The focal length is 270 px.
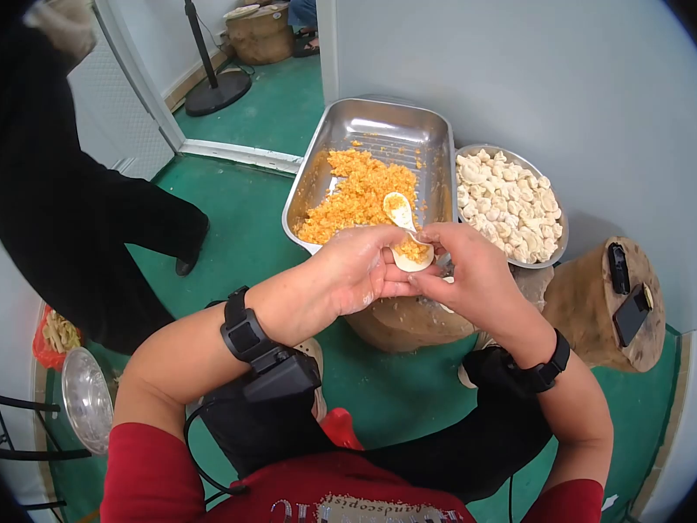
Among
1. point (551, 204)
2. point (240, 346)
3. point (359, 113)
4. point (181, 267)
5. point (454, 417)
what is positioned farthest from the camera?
point (181, 267)

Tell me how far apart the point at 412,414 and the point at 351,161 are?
650 mm

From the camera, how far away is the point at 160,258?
77.8cm

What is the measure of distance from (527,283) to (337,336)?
509mm

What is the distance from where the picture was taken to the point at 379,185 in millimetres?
420

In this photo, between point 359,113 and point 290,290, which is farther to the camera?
point 359,113

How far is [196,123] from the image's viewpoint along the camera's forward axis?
112.9 centimetres

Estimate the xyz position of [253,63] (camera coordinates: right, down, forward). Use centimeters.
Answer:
(-65.5, -136.5, 138.9)

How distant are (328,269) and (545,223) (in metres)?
0.425

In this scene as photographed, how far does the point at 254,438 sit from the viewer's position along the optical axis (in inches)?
12.49

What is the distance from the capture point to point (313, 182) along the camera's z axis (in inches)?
16.80

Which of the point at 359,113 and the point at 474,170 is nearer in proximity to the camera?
the point at 474,170

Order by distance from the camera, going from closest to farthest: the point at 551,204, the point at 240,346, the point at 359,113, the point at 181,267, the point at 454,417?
the point at 240,346 < the point at 551,204 < the point at 359,113 < the point at 454,417 < the point at 181,267

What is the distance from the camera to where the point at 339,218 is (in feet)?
1.379

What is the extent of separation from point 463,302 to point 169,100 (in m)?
1.770

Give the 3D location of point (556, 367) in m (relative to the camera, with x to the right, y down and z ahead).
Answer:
(0.194, 0.099, 0.179)

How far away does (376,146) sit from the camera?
19.81 inches

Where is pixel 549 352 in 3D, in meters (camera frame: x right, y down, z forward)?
(0.187, 0.084, 0.187)

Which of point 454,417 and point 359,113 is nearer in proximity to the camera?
point 359,113

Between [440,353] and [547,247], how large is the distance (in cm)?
47.3

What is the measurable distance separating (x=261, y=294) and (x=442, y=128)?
493 mm

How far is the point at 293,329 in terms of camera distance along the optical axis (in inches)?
8.30

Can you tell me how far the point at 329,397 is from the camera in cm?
68.4
